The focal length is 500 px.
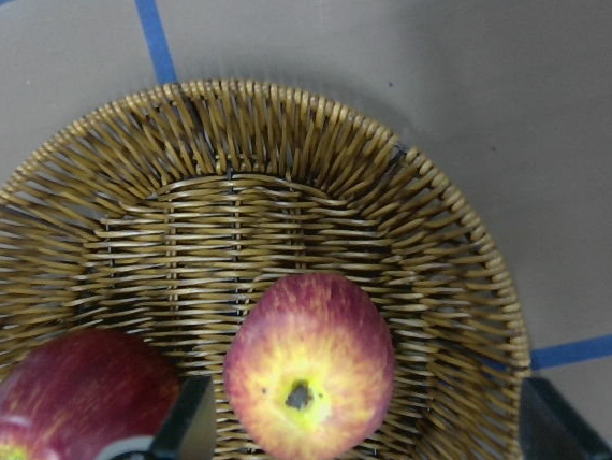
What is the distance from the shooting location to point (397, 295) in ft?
0.78

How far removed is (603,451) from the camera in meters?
0.10

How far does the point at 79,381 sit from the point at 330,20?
0.19 m

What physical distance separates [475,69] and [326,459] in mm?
180

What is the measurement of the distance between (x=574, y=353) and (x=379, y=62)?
170mm

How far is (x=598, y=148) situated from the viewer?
8.80 inches

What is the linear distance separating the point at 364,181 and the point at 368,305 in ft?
0.18

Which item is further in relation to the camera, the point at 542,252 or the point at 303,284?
the point at 542,252

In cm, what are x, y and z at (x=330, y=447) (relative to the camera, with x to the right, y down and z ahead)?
(0.9, 8.3, 19.0)

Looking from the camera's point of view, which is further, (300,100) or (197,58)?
(197,58)

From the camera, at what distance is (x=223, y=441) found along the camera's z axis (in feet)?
0.85

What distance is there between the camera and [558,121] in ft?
0.74

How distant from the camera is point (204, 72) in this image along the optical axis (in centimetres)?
24.7

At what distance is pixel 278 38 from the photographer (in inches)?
9.43

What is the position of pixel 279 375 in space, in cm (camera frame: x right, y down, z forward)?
(-1.0, 5.4, 18.8)

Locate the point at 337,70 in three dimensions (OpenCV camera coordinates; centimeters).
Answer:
(1.5, -7.6, 23.7)

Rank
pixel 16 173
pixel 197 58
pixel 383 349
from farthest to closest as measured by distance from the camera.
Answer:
pixel 197 58
pixel 16 173
pixel 383 349

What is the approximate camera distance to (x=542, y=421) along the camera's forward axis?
0.381 feet

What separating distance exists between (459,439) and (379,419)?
0.219 feet

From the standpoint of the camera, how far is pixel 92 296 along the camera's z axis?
26.2 cm

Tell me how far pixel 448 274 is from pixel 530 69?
101 millimetres

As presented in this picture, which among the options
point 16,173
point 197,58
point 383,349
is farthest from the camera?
point 197,58

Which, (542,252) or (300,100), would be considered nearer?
(300,100)
